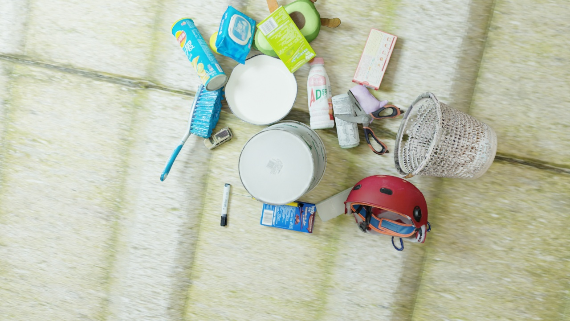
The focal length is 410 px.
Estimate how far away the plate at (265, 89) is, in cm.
115.1
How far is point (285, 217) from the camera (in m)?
1.185
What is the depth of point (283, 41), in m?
1.070
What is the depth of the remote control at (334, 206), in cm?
117.2
